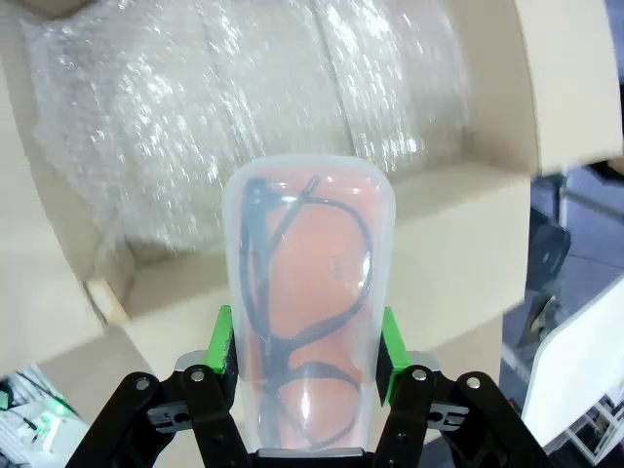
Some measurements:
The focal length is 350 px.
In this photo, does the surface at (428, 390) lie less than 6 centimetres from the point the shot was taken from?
No
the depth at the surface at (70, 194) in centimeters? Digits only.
20.0
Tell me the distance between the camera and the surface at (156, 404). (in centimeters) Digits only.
8.8
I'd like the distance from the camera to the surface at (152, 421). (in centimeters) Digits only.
8.7
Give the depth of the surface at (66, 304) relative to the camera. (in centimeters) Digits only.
18.7
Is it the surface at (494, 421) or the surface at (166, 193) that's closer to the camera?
surface at (494, 421)
